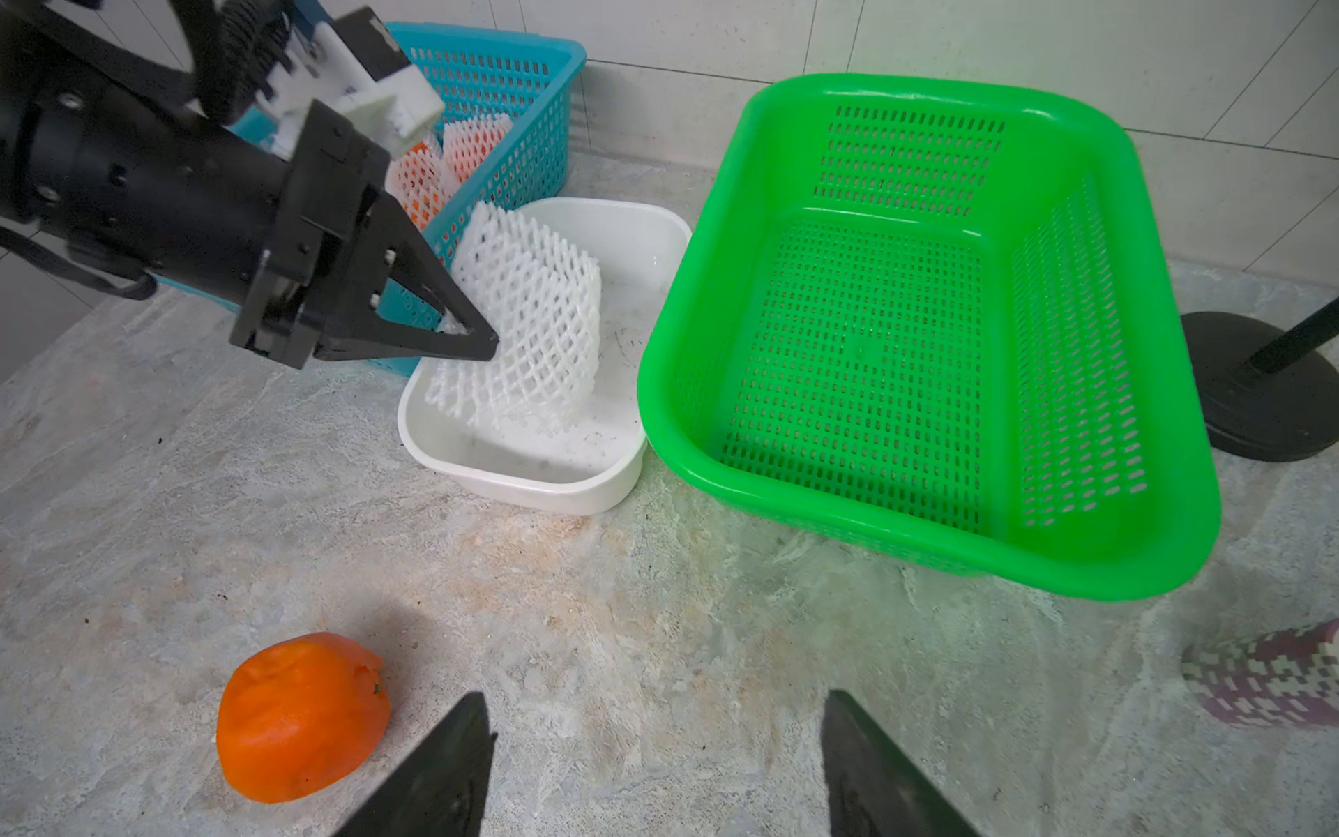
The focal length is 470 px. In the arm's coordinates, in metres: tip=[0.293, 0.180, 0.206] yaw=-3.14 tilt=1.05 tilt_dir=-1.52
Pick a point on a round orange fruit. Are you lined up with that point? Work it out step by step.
Round orange fruit: pixel (304, 710)
Going straight down, the gripper lands at: (680, 752)
Offset right in the image: about -0.176 m
Offset up in the image: about 0.012 m
Image right, in the arm's axes = (cos(yaw), sin(yaw)) = (cos(-3.14), sin(-3.14)) = (-1.000, -0.002)
Image up, in the arm's axes = (-sin(yaw), cos(yaw)) = (0.002, -1.000)
Move = offset right * image right + offset up * image up = -0.176 * (-1.000, -0.002) + 0.012 * (0.002, -1.000) = (0.176, -0.012) m
Target = tip + move = (0.293, 0.180) + (0.176, -0.012) = (0.469, 0.168) m
Length of the move = sqrt(0.176^2 + (-0.012)^2) = 0.176 m
Lined up (within 0.02 m)? 0.176 >= 0.02, so no
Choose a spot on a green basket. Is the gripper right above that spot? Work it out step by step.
Green basket: pixel (918, 381)
Going straight down, the gripper lands at: (680, 752)
Offset right in the image: about 0.184 m
Offset up in the image: about 0.221 m
Image right, in the arm's axes = (cos(yaw), sin(yaw)) = (cos(-3.14), sin(-3.14)) = (-1.000, -0.002)
Image up, in the arm's axes = (-sin(yaw), cos(yaw)) = (0.002, -1.000)
Move = offset right * image right + offset up * image up = 0.184 * (-1.000, -0.002) + 0.221 * (0.002, -1.000) = (-0.184, -0.221) m
Target = tip + move = (0.293, 0.180) + (-0.184, -0.221) = (0.109, -0.041) m
Length of the move = sqrt((-0.184)^2 + (-0.221)^2) = 0.288 m
Lined up (within 0.02 m)? 0.288 >= 0.02, so no
